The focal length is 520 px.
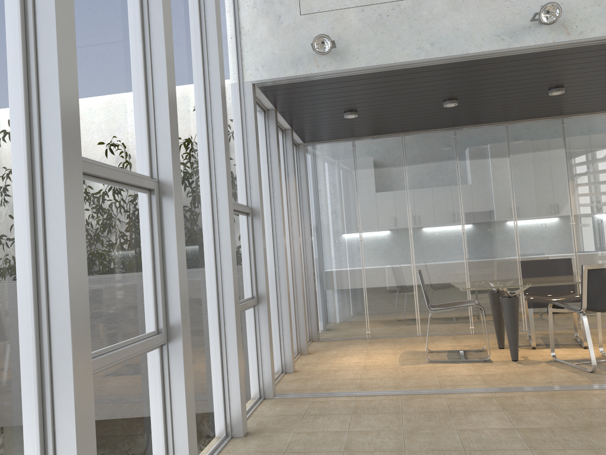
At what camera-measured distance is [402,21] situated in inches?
171

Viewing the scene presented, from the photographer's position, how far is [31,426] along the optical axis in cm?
168

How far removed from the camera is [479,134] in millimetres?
6861

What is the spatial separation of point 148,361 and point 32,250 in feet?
3.14

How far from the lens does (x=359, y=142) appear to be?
7.09 metres

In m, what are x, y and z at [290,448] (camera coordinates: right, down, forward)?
(-0.08, 1.36, 3.23)

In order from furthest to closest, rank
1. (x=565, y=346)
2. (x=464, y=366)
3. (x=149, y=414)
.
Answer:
(x=565, y=346), (x=464, y=366), (x=149, y=414)

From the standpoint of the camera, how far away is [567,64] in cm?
466

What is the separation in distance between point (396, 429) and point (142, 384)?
179cm

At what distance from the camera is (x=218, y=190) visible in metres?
3.58

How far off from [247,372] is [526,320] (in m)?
3.68

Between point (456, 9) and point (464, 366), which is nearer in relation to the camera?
point (456, 9)

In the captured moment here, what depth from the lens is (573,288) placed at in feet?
19.6

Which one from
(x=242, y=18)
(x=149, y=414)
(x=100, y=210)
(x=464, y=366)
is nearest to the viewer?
(x=100, y=210)

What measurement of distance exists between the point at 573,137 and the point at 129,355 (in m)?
6.30

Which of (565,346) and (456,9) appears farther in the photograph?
(565,346)

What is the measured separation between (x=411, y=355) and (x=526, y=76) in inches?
120

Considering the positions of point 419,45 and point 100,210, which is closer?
point 100,210

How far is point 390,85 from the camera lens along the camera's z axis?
4.89 metres

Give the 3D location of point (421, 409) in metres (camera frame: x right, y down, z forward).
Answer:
(0.86, 1.32, 3.82)

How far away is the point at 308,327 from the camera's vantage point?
23.3ft

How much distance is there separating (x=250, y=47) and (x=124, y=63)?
222cm

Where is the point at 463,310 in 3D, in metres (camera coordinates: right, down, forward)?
(2.07, 1.07, 6.79)
